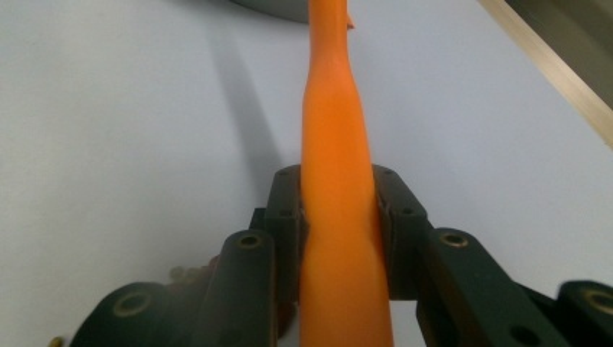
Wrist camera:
**What is the depth separation between the spot at column 191, row 252 and the spot at column 571, row 206, the farther of the two? A rough figure will do.**
That's about 7 centimeters.

**What is the depth separation between the spot at column 359, row 198 and the spot at column 190, row 104, the farther of the two? A rough figure will do.**
That's about 9 centimeters.

**What is the depth separation between the spot at column 427, row 197 and the spot at column 511, row 153, the farther of the two? A rough figure will do.**
That's about 4 centimeters.

**Please tell me the depth of the spot at column 67, row 26 as seen from the camera. A rough figure will do.**
19 centimeters.

